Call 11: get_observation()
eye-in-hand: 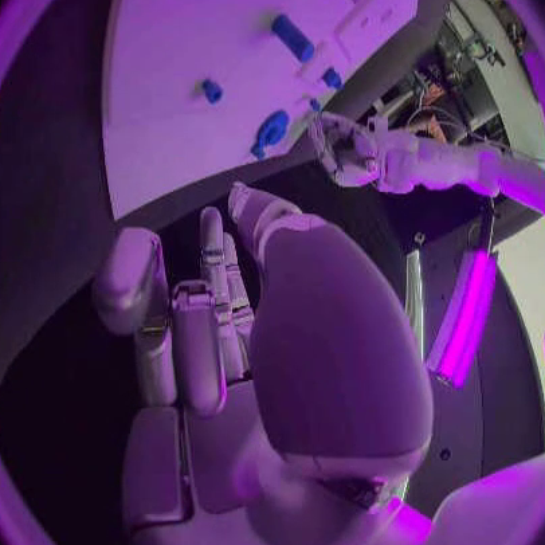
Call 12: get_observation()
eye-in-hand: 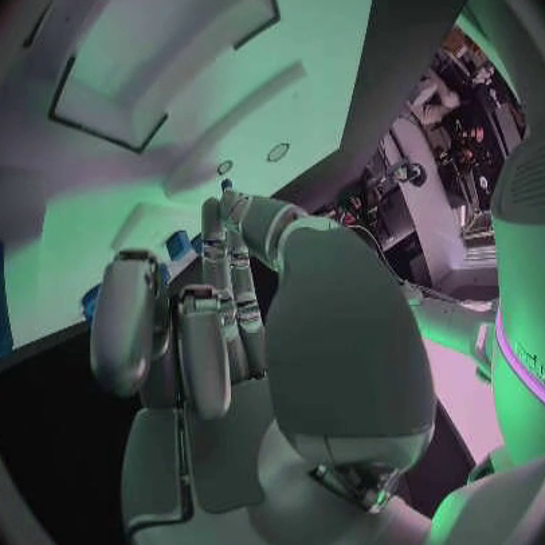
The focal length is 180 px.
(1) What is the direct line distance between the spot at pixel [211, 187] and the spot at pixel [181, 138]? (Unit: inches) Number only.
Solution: 2.2
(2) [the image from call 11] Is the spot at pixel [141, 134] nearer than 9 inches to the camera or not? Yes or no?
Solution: Yes.
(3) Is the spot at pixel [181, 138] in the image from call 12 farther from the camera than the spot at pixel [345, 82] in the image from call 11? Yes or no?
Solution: No.
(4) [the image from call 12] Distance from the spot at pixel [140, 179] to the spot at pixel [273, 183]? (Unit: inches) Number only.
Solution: 6.1
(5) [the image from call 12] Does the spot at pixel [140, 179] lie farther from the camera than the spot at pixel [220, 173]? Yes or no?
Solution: No.
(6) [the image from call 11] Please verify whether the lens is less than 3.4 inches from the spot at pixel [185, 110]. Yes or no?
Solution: No.
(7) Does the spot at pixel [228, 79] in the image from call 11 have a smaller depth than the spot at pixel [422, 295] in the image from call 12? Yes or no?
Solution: Yes.
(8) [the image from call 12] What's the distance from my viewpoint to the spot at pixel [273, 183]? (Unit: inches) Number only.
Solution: 8.3
